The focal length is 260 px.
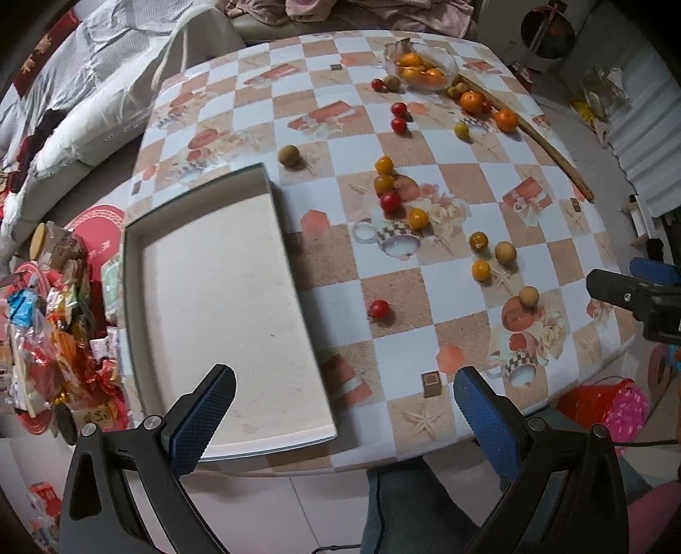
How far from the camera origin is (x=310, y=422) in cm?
23.6

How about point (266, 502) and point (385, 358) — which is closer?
point (385, 358)

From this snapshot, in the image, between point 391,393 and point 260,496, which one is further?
point 260,496

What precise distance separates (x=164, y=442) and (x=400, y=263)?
25.5cm

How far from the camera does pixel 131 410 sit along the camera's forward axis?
0.787 ft

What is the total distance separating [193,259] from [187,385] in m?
0.146

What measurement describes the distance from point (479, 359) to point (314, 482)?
774 millimetres

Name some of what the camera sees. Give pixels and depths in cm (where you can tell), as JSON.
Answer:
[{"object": "empty white tray", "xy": [221, 298], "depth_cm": 26.1}, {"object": "glass bowl", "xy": [451, 64]}]

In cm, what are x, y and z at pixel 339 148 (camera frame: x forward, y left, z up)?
(30.1, 0.5, 18.1)

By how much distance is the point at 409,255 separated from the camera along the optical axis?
27.3cm

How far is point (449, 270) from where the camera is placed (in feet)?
0.884

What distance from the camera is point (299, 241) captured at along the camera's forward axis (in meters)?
0.278

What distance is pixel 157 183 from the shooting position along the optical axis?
0.986ft

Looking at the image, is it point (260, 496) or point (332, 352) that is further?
point (260, 496)

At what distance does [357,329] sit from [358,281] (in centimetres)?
5.0

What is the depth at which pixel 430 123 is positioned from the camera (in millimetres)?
310

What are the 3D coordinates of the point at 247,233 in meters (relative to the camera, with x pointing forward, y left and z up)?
(0.277, 0.107, 0.065)

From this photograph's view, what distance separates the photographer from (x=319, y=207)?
0.285 metres
